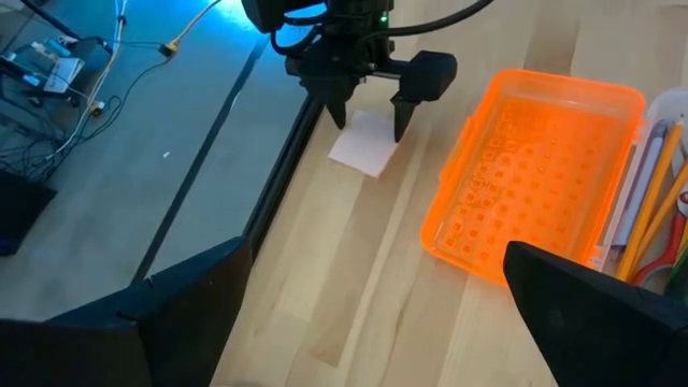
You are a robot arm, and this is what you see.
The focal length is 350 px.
[request] Forward distance along the approach axis, fingertips to the orange lid? A rough figure will do.
[reply] Approx. 0.24 metres.
[request] Teleop check — nudging the hand 0.06 metres forward, would it still be short of the red-handled scissors? (Y/N)
[reply] Y.
[request] Estimate the left/right move needed to align the gripper with the red-handled scissors. A rough figure will do.
[reply] 0.24 metres to the right or so.
[request] in the cam frame, jaws up or down toward the red-handled scissors
[reply] Down, in the image.
